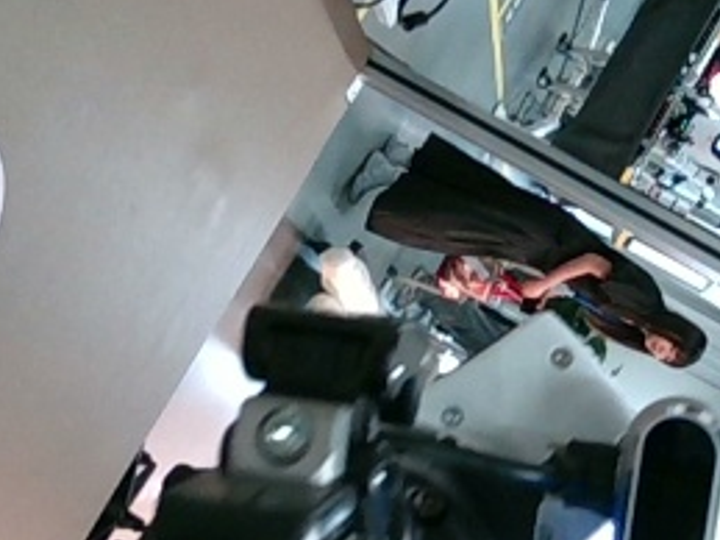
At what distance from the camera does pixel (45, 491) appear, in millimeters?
1175 mm

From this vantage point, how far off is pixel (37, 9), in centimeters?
77.7 cm

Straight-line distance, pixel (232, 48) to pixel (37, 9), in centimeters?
32.1 cm

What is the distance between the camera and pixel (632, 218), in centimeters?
129.9 cm

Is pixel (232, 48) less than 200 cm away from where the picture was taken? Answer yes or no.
Yes

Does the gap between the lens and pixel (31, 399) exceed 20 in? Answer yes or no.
Yes

